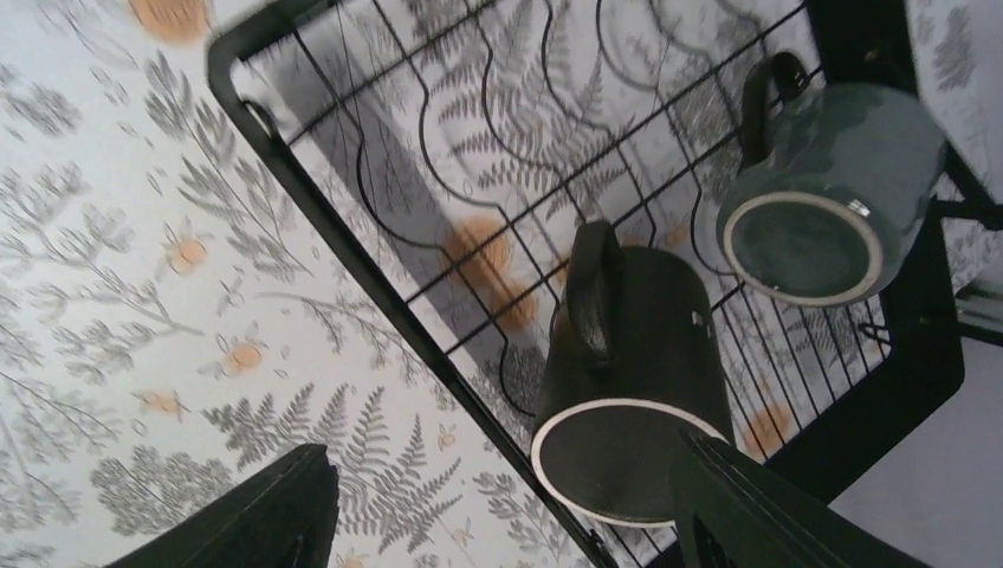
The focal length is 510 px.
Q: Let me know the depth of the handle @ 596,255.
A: around 21.8 cm
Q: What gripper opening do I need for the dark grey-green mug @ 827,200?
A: around 8.3 cm
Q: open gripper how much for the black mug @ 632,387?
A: around 7.6 cm
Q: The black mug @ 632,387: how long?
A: around 13.3 cm
